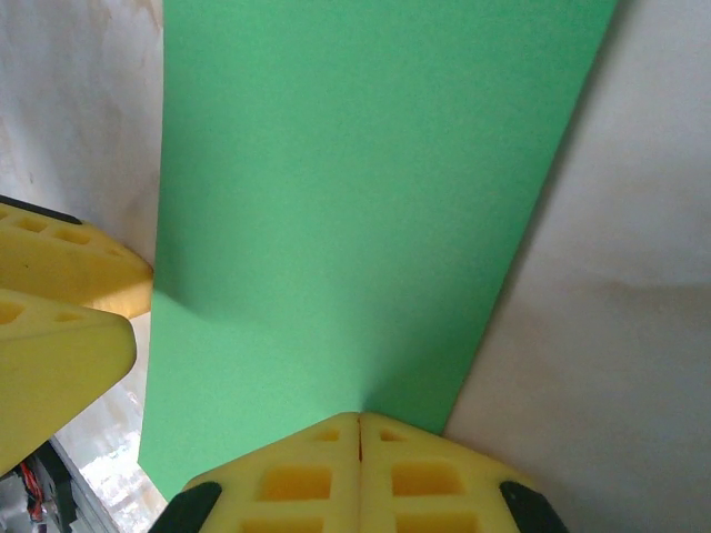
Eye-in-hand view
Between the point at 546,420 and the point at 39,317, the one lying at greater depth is the point at 39,317.
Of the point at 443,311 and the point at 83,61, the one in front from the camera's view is the point at 443,311.
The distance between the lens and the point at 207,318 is 4.9 inches.
